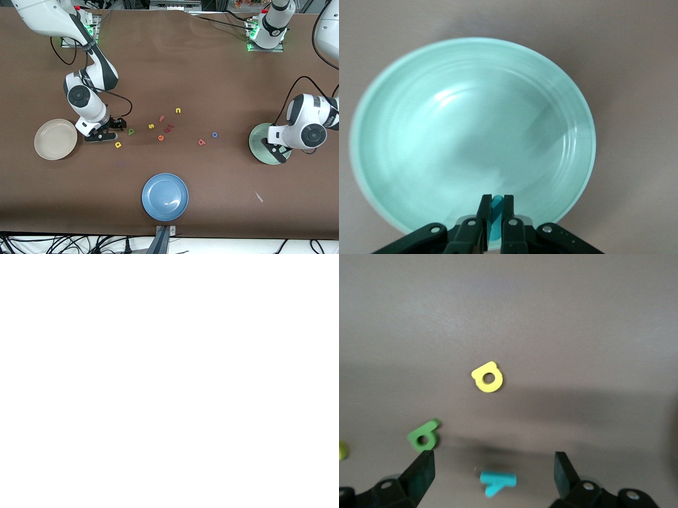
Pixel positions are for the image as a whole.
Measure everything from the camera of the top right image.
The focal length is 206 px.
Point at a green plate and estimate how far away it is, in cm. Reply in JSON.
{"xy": [408, 95], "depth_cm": 16.1}
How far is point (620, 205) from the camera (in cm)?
24.1
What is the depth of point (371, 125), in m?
0.157
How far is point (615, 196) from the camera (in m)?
0.235
